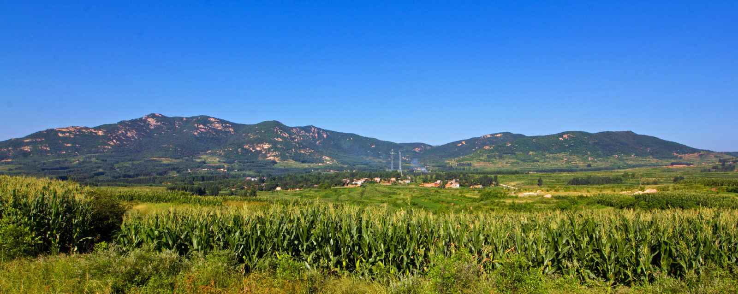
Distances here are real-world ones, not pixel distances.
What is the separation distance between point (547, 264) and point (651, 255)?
2.14 metres

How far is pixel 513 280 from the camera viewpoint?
5.14 meters

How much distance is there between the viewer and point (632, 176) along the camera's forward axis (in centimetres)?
6003

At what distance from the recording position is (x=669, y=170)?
7250 centimetres

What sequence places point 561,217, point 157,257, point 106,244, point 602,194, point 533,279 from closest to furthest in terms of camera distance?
point 533,279 < point 157,257 < point 106,244 < point 561,217 < point 602,194

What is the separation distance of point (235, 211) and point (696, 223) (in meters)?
12.0

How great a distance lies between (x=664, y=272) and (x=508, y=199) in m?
27.9

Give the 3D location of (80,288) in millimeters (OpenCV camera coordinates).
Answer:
(-5093, 2496, 5668)

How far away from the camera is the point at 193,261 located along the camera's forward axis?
6934 millimetres

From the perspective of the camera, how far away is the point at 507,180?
70062mm

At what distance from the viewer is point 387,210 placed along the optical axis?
1043 cm

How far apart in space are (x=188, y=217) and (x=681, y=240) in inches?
489

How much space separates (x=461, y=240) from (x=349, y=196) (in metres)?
34.0

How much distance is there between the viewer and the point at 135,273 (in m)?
5.79

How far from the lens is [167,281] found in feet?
18.7

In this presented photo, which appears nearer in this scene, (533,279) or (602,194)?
(533,279)

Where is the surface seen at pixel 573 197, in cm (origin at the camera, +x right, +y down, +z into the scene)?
(1938, 479, 3042)

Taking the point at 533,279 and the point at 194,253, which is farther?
the point at 194,253

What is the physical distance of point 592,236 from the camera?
25.1ft

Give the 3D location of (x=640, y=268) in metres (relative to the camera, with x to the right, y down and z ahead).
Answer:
(6.03, 2.71, 7.14)

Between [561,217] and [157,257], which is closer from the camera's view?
[157,257]

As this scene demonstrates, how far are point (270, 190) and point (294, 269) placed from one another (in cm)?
5805

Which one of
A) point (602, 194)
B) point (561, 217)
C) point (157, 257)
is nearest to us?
point (157, 257)
